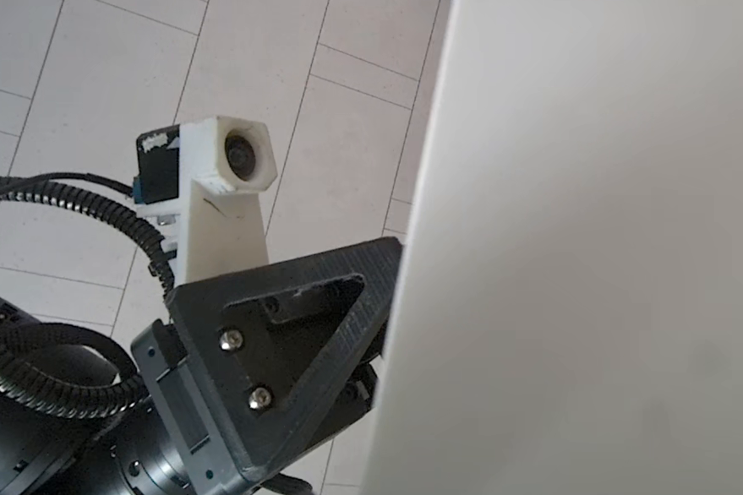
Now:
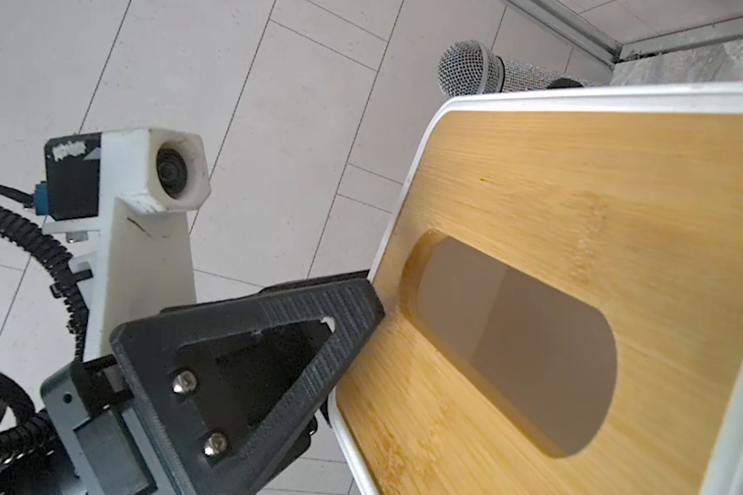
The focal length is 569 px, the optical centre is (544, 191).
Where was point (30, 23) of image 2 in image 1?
[106, 104]
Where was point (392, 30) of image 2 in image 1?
[423, 69]
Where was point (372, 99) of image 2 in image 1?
[410, 136]
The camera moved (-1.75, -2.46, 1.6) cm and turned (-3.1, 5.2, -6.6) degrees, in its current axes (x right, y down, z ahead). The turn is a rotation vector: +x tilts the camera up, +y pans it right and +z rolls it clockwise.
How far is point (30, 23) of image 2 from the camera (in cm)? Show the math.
In image 1: (106, 104)
Lens distortion: small, but non-square pixels can throw off triangulation
Depth by eye ≈ 53.5 cm
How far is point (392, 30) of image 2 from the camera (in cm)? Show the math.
In image 1: (423, 69)
Lens distortion: small, but non-square pixels can throw off triangulation
Depth by eye ≈ 72.0 cm
